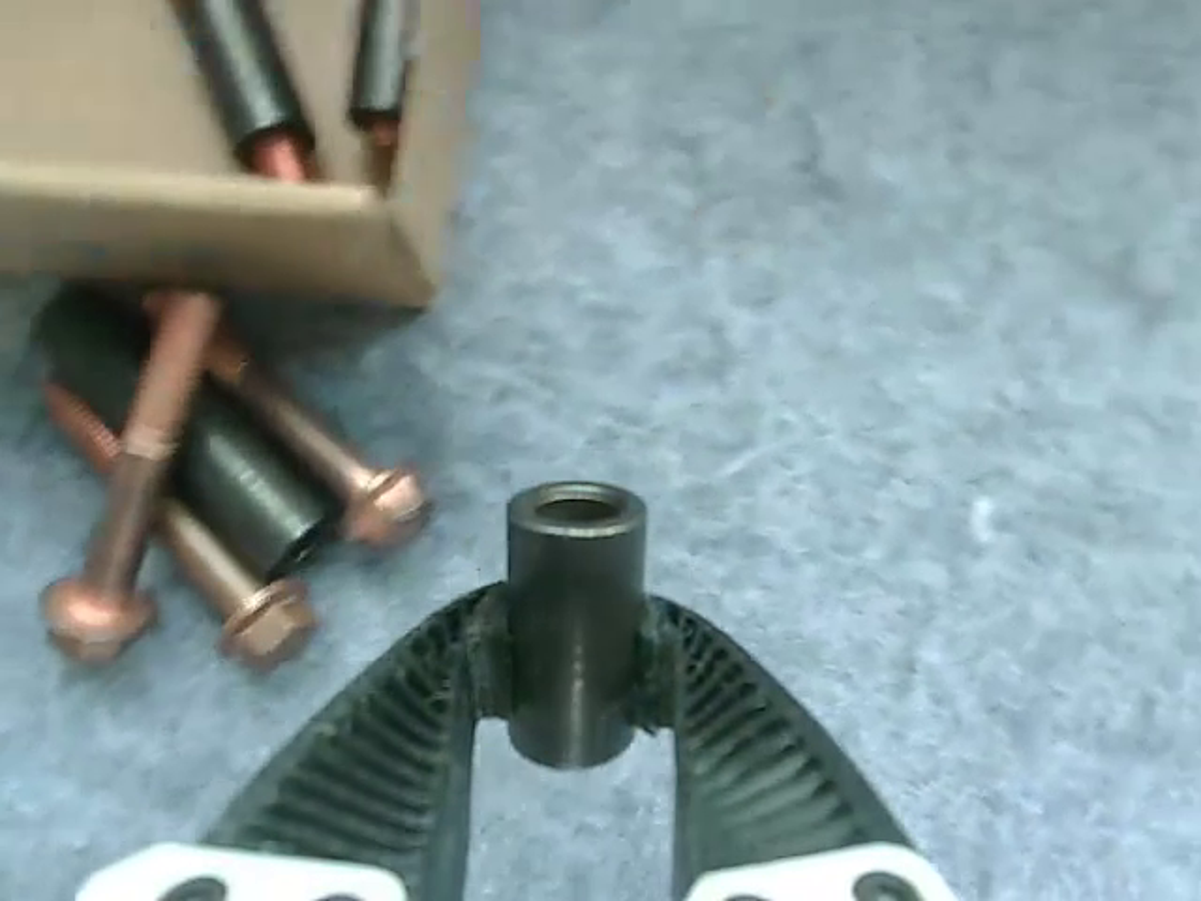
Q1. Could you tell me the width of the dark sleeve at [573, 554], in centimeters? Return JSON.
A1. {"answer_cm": 1.7}

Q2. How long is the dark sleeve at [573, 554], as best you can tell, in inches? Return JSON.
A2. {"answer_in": 1.5}

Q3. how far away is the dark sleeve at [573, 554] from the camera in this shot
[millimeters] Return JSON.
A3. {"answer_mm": 104}

